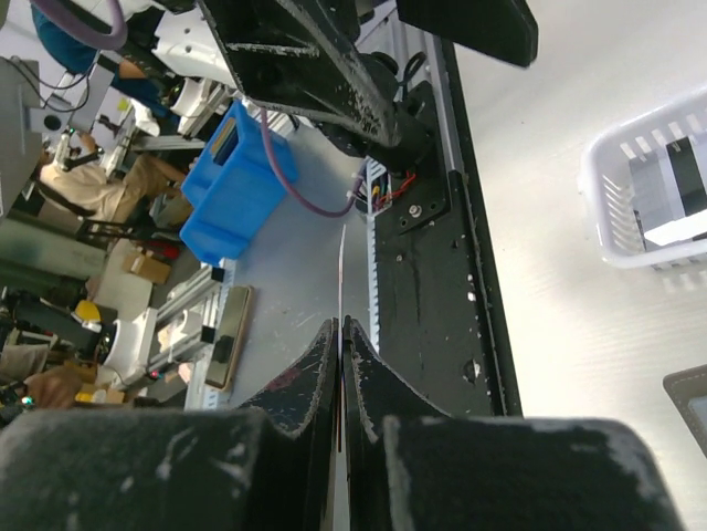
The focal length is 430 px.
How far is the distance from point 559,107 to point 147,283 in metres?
4.477

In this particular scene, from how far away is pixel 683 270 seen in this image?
0.881 feet

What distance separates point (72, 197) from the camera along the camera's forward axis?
8.154 feet

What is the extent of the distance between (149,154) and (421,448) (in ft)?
10.574

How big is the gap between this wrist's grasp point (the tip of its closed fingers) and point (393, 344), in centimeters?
28.9

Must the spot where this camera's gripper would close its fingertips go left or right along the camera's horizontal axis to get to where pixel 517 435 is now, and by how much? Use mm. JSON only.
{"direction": "right", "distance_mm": 16}

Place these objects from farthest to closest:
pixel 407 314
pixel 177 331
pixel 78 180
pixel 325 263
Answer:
pixel 78 180 → pixel 177 331 → pixel 325 263 → pixel 407 314

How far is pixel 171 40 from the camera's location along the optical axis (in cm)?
44.9

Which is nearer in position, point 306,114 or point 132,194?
point 306,114

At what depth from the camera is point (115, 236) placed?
300.1cm

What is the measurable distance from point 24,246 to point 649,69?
229.25 inches

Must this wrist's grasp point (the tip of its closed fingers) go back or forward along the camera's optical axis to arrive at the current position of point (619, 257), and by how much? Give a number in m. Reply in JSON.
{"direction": "forward", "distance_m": 0.113}

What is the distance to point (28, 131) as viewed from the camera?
659mm

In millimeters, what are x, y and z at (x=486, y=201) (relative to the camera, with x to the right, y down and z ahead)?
(126, -63, 408)

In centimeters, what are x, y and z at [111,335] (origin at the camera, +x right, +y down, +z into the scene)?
(-51.2, 14.0, 90.7)

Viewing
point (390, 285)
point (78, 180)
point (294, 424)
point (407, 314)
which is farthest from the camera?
point (78, 180)

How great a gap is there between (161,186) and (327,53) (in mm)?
3171

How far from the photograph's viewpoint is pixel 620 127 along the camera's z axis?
28.8 centimetres

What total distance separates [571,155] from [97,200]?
9.272ft

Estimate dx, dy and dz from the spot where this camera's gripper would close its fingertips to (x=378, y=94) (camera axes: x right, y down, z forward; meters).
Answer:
(0.011, -0.071, -0.023)

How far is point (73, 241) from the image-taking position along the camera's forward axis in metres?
4.912

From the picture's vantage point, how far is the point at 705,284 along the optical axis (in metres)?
0.257

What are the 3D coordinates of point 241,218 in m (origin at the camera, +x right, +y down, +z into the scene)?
(-0.187, -0.085, 0.724)

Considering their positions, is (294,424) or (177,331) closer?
(294,424)

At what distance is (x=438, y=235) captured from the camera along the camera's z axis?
435 millimetres

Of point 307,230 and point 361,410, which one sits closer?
point 361,410

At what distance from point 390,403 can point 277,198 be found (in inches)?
26.33
